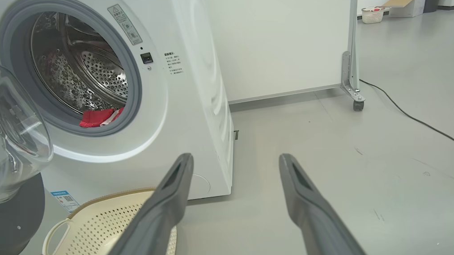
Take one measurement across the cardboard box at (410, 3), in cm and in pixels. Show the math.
Actual size ≈ 32.3 cm
Endpoints: (389, 0), (423, 6)
Apparent size = √((423 − 389)² + (6 − 0)²) = 35 px
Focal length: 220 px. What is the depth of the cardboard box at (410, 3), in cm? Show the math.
Distance = focal length × actual size ÷ apparent size = 220 × 32.3 ÷ 35 = 203.0 cm
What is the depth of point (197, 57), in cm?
48.1
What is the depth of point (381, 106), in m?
0.906
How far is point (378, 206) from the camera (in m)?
0.535
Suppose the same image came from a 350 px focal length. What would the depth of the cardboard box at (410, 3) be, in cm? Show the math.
Distance = focal length × actual size ÷ apparent size = 350 × 32.3 ÷ 35 = 323.0 cm
